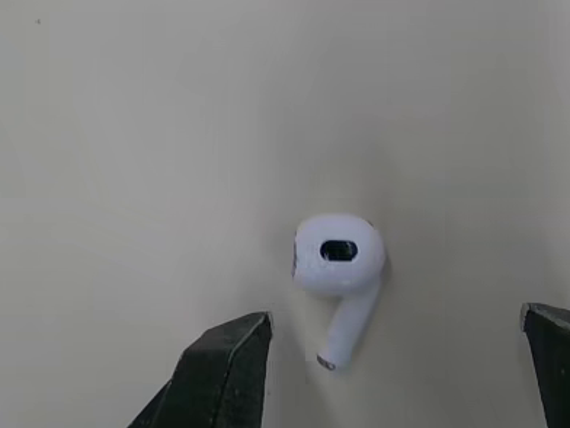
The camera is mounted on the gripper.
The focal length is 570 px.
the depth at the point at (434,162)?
The camera is 10.6 centimeters from the point at (434,162).
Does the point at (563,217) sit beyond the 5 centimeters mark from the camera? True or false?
True.
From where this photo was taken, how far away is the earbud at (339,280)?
I'd say 10.4 centimeters.
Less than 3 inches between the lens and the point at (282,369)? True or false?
False.
